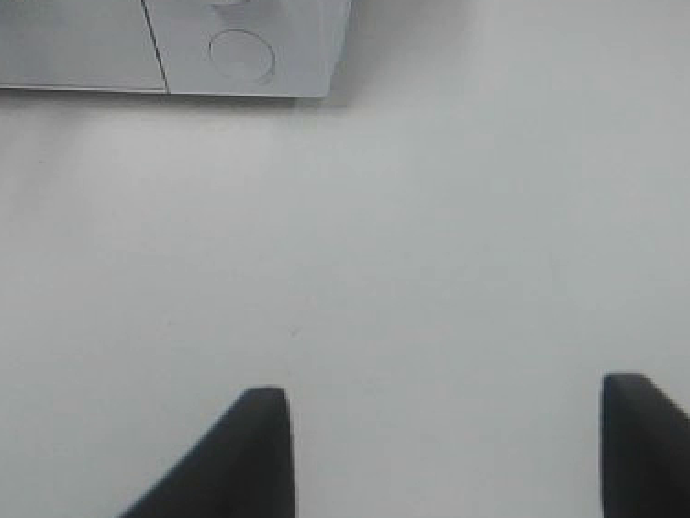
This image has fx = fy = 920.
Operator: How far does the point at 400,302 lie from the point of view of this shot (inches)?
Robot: About 17.3 in.
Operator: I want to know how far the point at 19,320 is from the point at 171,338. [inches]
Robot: Roughly 2.9 in.
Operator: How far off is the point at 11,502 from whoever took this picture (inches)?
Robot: About 15.5 in from the camera.
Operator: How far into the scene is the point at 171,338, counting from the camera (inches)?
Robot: I'd estimate 17.2 in.
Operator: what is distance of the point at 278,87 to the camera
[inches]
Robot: 20.4 in from the camera.
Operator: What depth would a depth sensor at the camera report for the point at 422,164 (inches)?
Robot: 19.6 in.
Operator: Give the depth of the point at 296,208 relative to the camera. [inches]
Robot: Maybe 19.1 in.
